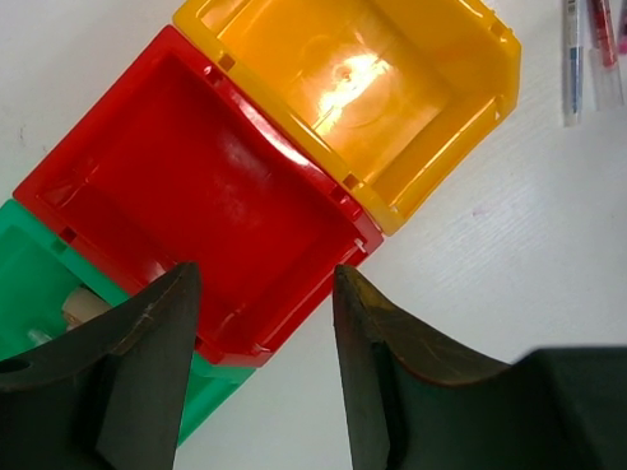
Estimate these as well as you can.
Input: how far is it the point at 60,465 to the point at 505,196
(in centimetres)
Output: 35.1 cm.
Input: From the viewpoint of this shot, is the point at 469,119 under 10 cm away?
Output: No.
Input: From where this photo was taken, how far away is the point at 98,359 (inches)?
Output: 3.0 in.
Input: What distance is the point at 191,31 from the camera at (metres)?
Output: 0.236 m.
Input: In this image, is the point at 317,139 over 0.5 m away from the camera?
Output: No.
